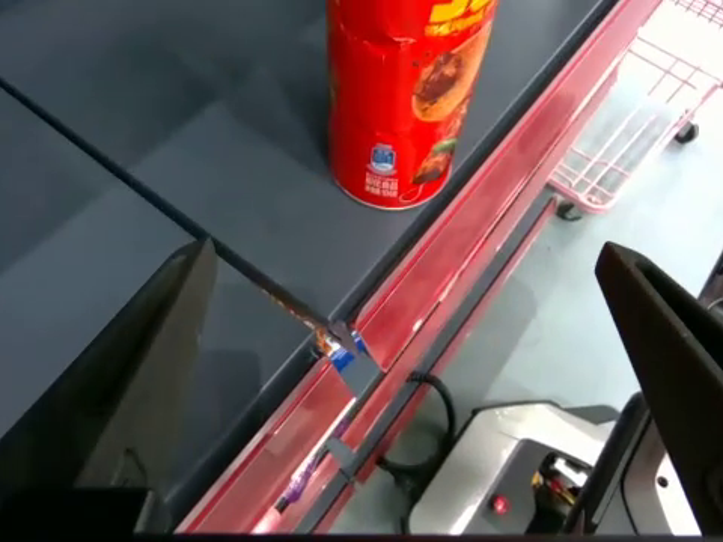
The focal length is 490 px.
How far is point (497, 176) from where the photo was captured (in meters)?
0.277

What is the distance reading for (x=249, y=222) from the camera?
0.244 meters

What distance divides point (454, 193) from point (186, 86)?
6.36 inches

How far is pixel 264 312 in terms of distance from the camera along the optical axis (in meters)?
0.223

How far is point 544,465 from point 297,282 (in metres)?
0.832

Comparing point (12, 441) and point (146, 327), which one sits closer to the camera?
point (12, 441)

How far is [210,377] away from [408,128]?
0.133 metres

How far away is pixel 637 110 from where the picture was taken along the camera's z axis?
1.546 m

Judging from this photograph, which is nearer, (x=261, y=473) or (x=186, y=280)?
(x=186, y=280)

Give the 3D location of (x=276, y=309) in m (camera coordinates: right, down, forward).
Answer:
(-0.038, 0.018, 0.224)

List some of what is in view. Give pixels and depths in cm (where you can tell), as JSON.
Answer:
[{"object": "pink cart", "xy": [645, 106]}, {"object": "standing can", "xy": [404, 106], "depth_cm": 19.5}]

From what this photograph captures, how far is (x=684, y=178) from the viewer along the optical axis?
152.8 centimetres

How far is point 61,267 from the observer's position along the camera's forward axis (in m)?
0.230

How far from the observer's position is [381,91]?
0.624ft

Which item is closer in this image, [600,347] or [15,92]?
[15,92]

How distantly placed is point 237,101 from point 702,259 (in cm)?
152.4

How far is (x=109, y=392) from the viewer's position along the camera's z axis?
0.267 feet

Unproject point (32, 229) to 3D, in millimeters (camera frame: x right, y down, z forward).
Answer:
(-156, -19, 238)
